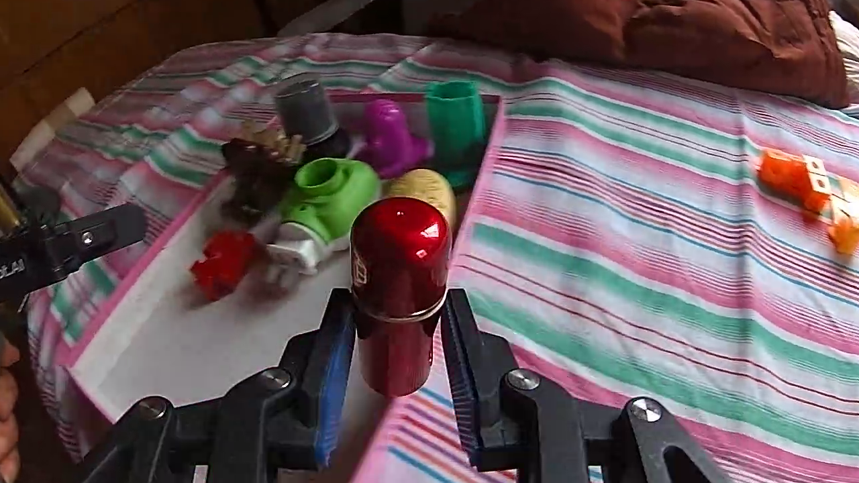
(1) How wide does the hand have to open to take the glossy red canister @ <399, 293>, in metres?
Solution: About 0.024m
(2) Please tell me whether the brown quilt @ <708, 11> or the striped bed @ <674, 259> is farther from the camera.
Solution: The brown quilt
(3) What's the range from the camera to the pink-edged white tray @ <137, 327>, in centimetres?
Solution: About 21.9cm
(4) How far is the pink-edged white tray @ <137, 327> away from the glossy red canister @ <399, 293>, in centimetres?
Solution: About 21.4cm
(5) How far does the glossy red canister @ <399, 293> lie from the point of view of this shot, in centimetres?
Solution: About 10.4cm
